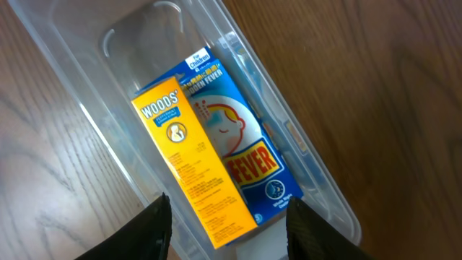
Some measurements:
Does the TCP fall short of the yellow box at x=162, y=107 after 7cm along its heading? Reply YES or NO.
YES

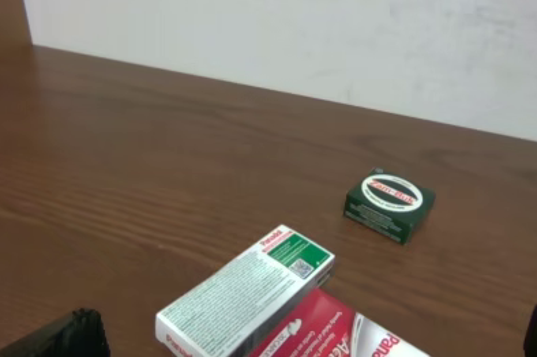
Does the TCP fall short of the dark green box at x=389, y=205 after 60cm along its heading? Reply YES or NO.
NO

